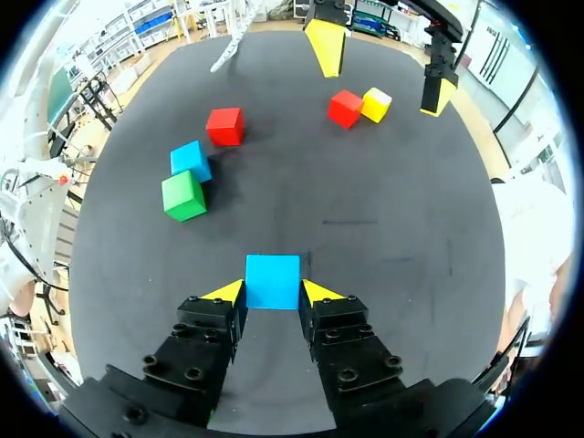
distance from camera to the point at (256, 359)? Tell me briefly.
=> That's 12.3 cm.
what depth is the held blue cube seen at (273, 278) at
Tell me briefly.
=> That's 9.9 cm.
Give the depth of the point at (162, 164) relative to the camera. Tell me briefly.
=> The point at (162, 164) sits about 18.9 cm away.
